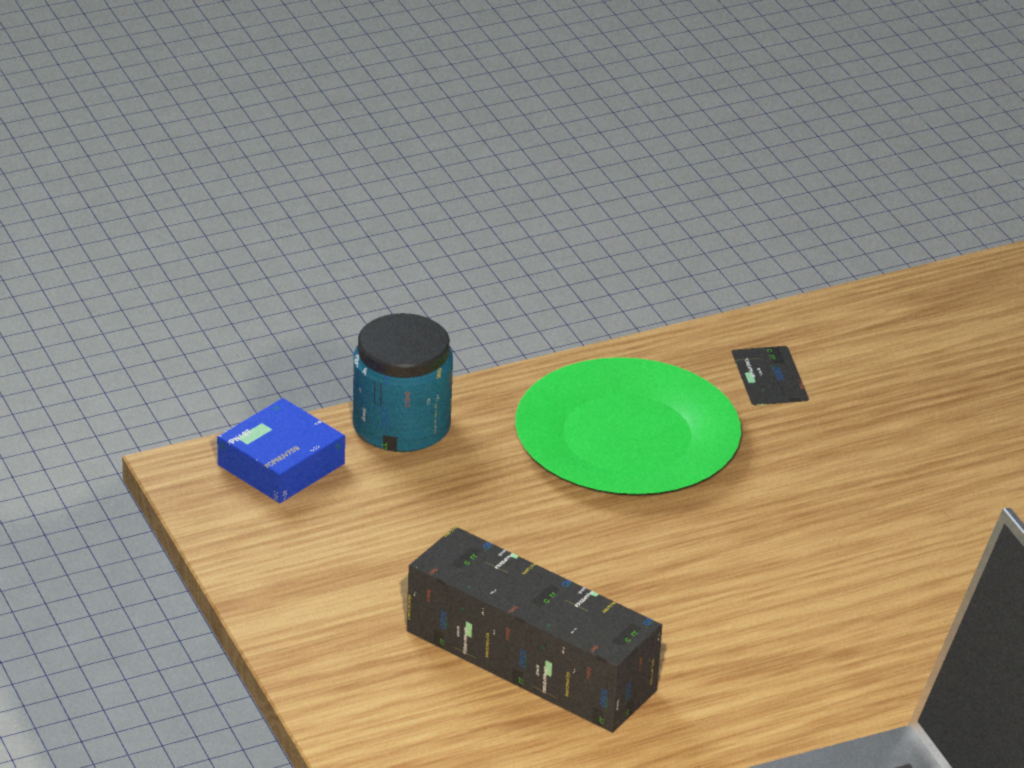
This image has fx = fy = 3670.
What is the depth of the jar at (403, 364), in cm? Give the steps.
Real size ≈ 12.2 cm
Opposite edges: (403, 313), (403, 451)
Apparent size = 451 - 313 = 138 px
Depth = focal length · real size / apparent size = 3670 · 12.2 / 138 = 324.4 cm
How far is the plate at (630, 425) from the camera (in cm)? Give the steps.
Real size ≈ 20.0 cm
Opposite edges: (516, 418), (740, 432)
Apparent size = √((740 - 516)² + (432 - 418)²) = 224 px
Depth = focal length · real size / apparent size = 3670 · 20.0 / 224 = 327.7 cm
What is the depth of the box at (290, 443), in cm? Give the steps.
Real size ≈ 9.1 cm
Opposite edges: (237, 476), (325, 423)
Apparent size = √((325 - 237)² + (476 - 423)²) = 103 px
Depth = focal length · real size / apparent size = 3670 · 9.1 / 103 = 324.2 cm
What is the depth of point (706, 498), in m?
3.216
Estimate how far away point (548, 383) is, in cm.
332.1
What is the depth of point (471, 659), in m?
3.023
